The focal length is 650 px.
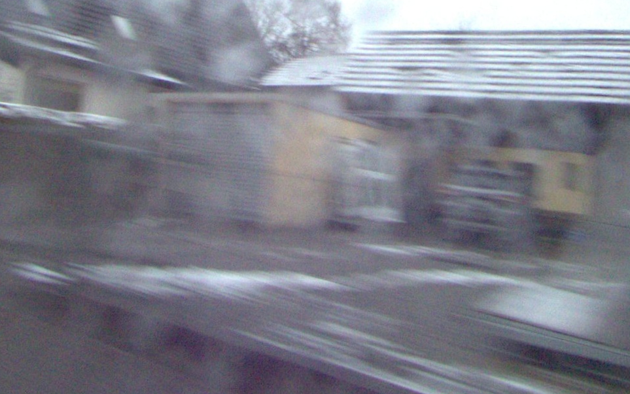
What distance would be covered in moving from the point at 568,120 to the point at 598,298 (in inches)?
598

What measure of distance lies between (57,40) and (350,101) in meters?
9.69

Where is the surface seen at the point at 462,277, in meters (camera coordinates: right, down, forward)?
(1.81, 0.94, 8.00)

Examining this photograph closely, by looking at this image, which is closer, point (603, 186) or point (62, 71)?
point (62, 71)

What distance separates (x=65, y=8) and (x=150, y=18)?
4.05 metres

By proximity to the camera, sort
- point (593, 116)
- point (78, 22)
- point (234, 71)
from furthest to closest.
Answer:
point (234, 71) → point (78, 22) → point (593, 116)

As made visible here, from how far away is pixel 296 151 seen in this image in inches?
491

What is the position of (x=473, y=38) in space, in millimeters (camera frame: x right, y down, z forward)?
(4971, -4795, 20057)

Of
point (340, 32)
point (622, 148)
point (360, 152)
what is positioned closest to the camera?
point (360, 152)

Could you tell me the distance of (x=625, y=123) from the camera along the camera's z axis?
17.9m

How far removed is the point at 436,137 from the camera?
64.7ft

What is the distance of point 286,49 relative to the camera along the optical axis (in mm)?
65840

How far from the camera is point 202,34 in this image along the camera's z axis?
91.9 ft

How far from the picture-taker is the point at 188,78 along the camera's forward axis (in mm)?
25513

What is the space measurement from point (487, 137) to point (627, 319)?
14419mm

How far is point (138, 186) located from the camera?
14.3ft

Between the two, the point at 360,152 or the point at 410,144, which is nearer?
the point at 360,152

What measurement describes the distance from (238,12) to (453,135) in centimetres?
1651

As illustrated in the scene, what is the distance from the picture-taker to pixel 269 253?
8617 mm

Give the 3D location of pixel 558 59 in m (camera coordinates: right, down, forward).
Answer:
(6.95, -3.79, 18.34)

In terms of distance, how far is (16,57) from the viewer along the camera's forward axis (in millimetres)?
17707

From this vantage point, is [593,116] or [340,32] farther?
[340,32]

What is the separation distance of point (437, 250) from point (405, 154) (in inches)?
353
